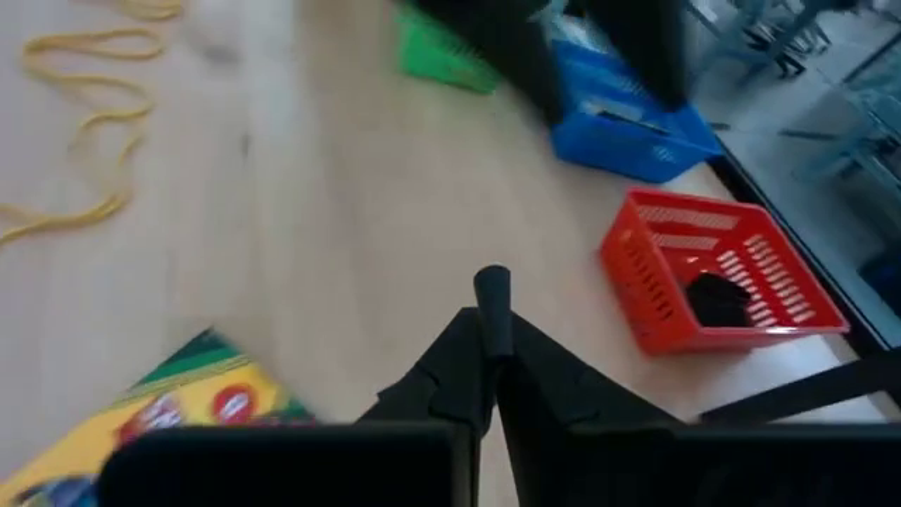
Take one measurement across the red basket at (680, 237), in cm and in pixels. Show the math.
Real span ≈ 15.5 cm
Edge pixels: (608, 274), (803, 262)
Span in pixels = √((803 − 608)² + (274 − 262)²) = 195 px
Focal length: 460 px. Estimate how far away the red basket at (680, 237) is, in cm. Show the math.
Depth = focal length × real span ÷ span in pixels = 460 × 15.5 ÷ 195 = 36.6 cm
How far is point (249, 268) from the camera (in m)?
0.248
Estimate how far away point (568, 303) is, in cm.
31.6
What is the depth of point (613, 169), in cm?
42.6
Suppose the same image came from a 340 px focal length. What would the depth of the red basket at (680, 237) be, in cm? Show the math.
Depth = focal length × real span ÷ span in pixels = 340 × 15.5 ÷ 195 = 27.0 cm
